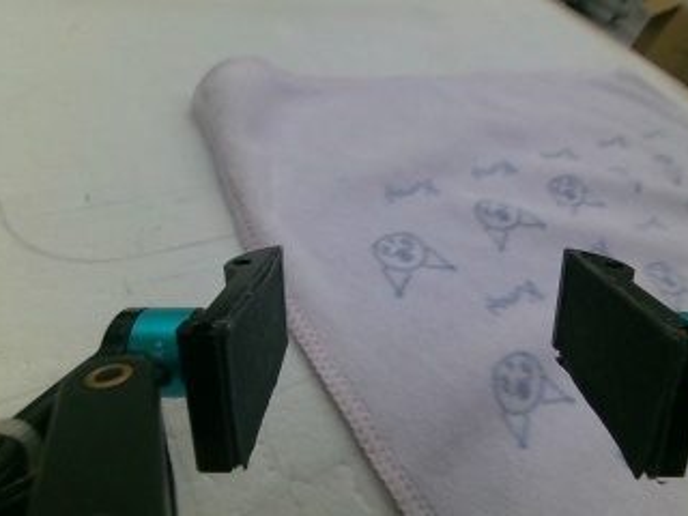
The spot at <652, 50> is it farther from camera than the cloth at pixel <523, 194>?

yes

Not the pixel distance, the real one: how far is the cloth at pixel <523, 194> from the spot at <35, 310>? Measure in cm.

19.3 cm

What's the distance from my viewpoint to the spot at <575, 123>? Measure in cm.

28.3 cm

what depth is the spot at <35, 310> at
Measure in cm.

12.6 cm

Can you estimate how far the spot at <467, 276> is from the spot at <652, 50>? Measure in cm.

277.4 cm

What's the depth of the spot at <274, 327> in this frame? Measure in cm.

9.3 cm

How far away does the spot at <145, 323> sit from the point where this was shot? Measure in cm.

7.8 cm

